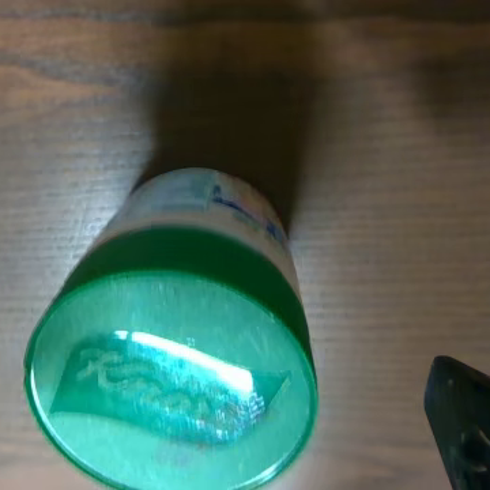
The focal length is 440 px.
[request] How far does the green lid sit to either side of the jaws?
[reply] 0.4cm left
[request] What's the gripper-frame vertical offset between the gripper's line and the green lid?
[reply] 0.5cm up
